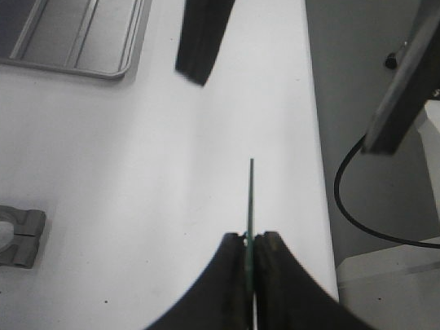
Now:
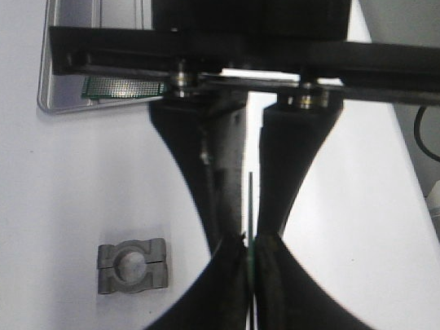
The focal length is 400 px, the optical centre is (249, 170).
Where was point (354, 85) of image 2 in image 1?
moved
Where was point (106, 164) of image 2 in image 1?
[5, 121]
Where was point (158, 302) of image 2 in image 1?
[14, 283]
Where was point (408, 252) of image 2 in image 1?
hidden
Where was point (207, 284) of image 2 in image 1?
on the gripper
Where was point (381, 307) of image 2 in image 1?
out of view
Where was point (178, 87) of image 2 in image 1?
moved
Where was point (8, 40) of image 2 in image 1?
out of view
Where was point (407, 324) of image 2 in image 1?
out of view
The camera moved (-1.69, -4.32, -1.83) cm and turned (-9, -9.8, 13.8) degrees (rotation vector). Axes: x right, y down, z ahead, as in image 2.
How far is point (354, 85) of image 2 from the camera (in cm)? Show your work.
Match in image 1: it moved, so can't triangulate
Depth by eye ≈ 12.4 cm
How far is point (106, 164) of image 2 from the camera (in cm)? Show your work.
Match in image 1: (5, 121)
Lens distortion: small
With the camera's turn undone = (5, 121) rotated by (9, 9.8, -13.8) degrees = (75, 112)
Parallax in y = 112 - 164 = -52 px
Pixels from centre = 112 - 170 = -58 px
Depth = (focal length * move down - pixels from centre * move ahead) / parallax = (400 * (-4.32) - (-58) * (-1.83)) / (-52) = (-1728 - 106.14) / (-52) = -1834.14 / (-52) = 35.3 cm
